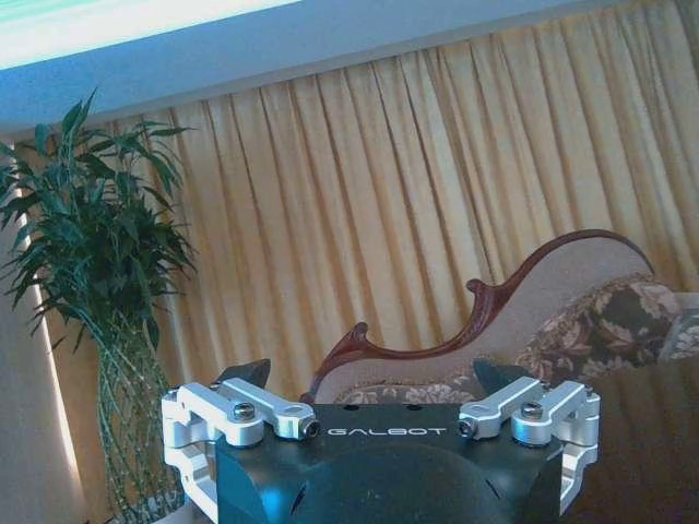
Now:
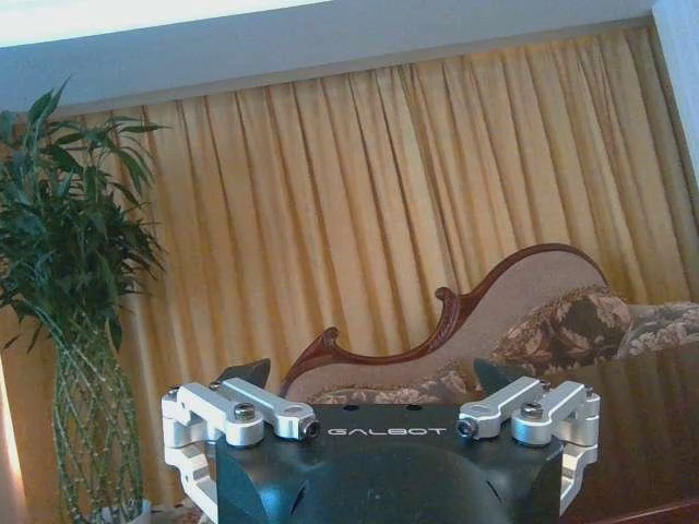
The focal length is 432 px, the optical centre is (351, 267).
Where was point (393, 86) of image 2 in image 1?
[419, 72]
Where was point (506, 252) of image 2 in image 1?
[542, 240]
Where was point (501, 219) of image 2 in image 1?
[537, 205]
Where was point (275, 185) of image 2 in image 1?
[302, 179]
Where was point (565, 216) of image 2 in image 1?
[606, 199]
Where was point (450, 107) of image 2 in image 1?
[479, 90]
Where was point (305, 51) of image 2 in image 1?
[326, 43]
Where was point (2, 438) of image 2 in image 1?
[58, 430]
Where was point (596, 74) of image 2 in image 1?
[640, 43]
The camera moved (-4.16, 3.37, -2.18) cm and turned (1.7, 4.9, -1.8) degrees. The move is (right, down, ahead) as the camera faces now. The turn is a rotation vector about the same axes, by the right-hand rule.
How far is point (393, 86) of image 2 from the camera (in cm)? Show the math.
Same point in image 1: (419, 72)
Lens distortion: small
Without the rotation = (419, 72) rotated by (-1.7, -4.9, 1.8) degrees = (387, 91)
Disparity in x = 387 - 393 = -6 px, too small to triangulate
Depth: about 256.8 cm
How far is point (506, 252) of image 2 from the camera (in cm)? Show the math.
Same point in image 1: (542, 240)
Lens distortion: small
Without the rotation = (542, 240) rotated by (-1.7, -4.9, 1.8) degrees = (500, 259)
Disparity in y = 259 - 252 = 7 px, too small to triangulate
Depth: about 256.2 cm
